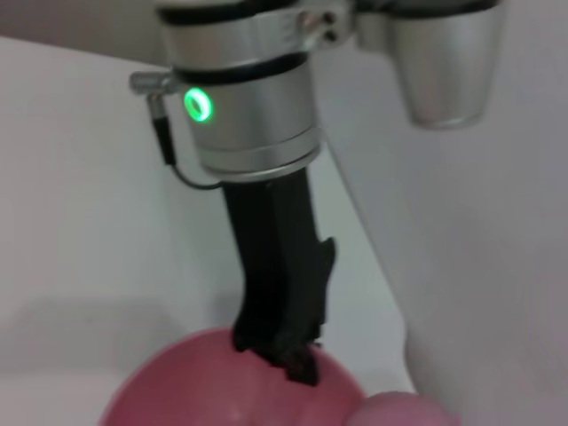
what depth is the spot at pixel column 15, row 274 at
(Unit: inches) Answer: Roughly 17.1in
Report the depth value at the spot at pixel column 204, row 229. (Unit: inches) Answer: Roughly 20.8in
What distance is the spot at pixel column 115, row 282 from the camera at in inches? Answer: Roughly 18.0in
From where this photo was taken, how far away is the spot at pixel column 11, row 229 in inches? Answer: Roughly 18.0in
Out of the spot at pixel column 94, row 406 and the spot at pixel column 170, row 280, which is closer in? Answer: The spot at pixel column 94, row 406
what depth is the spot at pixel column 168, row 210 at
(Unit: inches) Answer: Roughly 20.7in
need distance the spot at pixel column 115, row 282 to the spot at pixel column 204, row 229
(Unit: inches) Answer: Roughly 4.1in
